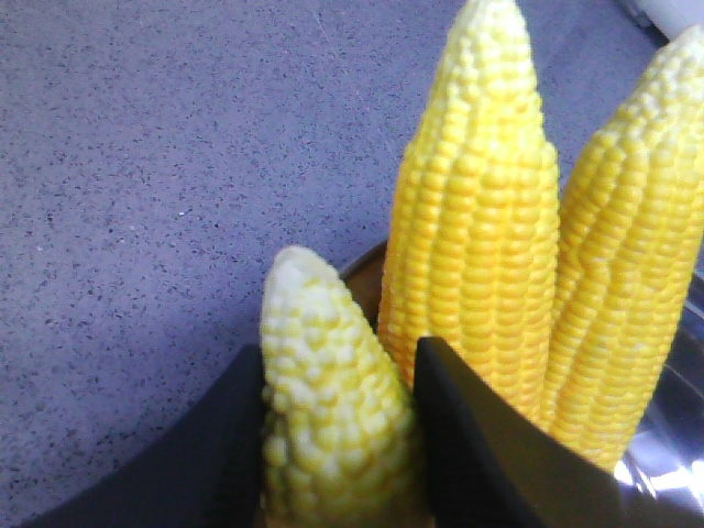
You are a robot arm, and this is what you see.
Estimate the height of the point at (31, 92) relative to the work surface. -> 0 millimetres
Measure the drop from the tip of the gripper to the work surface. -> 160 millimetres
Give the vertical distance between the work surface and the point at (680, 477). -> 78 millimetres
